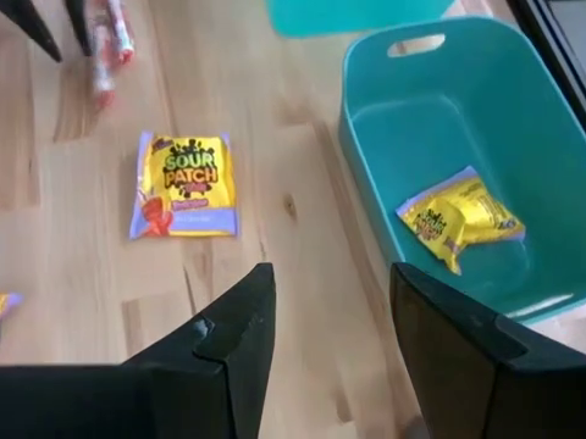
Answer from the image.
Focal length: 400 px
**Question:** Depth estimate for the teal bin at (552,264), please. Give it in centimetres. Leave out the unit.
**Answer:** 27.9

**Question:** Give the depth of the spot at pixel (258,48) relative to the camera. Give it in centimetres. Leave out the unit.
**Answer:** 34.2

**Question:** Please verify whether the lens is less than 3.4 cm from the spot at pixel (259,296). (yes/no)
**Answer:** No

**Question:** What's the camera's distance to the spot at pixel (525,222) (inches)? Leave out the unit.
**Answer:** 11.9

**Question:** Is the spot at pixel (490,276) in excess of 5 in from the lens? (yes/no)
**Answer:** Yes

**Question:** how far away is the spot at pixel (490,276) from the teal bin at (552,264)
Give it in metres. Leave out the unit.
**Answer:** 0.043

